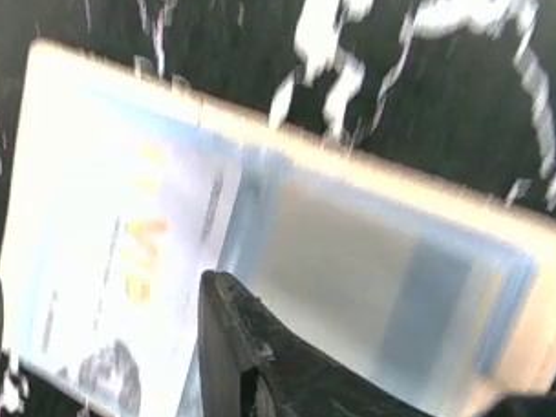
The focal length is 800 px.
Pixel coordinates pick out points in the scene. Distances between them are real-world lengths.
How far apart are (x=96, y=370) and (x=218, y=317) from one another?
0.433 ft

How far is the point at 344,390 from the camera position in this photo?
3.55 inches

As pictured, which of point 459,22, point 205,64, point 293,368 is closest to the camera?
point 293,368

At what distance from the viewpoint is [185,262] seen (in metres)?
0.217

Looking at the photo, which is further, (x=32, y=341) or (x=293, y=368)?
(x=32, y=341)

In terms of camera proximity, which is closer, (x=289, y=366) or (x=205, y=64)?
(x=289, y=366)

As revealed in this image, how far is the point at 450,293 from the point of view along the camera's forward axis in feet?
0.619

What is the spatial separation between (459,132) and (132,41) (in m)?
0.091

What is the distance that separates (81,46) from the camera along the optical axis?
226mm

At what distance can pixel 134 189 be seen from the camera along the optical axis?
0.220 metres

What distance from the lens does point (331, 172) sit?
199 mm

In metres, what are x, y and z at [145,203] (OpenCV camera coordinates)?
(-0.037, -0.001, 0.219)

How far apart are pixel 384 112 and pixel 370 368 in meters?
0.062

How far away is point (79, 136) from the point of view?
0.225 m

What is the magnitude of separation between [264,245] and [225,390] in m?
0.096

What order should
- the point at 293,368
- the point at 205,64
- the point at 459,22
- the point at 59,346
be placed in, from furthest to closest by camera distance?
the point at 59,346
the point at 205,64
the point at 459,22
the point at 293,368

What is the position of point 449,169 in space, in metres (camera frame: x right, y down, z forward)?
(0.039, -0.009, 0.194)

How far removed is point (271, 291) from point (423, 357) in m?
0.040

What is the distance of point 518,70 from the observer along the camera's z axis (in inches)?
7.27

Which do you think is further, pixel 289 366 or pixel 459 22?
pixel 459 22

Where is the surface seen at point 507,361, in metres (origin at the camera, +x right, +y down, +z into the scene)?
(0.050, 0.034, 0.189)

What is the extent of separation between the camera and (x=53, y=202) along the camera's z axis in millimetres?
234
